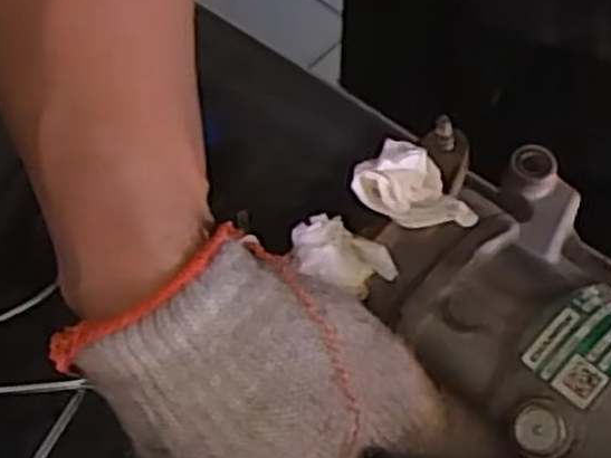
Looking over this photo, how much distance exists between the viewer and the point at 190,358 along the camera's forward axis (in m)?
0.256

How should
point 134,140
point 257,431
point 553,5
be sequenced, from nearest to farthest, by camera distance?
point 257,431
point 134,140
point 553,5

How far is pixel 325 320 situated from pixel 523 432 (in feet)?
0.282

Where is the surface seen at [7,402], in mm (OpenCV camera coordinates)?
(-150, 88, 448)

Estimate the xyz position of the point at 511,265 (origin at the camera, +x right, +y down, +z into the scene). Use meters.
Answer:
(0.081, 0.014, 0.346)

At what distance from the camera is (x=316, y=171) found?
51.3 centimetres

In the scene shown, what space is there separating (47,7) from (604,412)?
0.226 m

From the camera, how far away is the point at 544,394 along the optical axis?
0.306m

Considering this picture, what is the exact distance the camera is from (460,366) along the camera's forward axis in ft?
1.078

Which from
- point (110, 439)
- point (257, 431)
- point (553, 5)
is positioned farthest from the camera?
point (110, 439)

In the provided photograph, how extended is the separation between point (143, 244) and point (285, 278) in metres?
0.044

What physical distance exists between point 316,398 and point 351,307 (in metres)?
0.035

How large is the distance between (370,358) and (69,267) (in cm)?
9.9

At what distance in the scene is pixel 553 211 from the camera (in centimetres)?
37.0

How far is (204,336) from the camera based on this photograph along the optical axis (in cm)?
25.5

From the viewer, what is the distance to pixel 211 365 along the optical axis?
255mm

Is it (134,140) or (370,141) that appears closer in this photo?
(134,140)

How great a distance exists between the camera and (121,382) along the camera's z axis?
0.265 m

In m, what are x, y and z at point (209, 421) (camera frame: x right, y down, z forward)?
(-0.028, 0.056, 0.254)

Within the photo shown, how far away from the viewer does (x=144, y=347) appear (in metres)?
0.256

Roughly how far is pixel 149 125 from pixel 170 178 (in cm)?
1.8

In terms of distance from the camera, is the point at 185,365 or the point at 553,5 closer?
the point at 185,365

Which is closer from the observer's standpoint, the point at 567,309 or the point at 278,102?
the point at 567,309
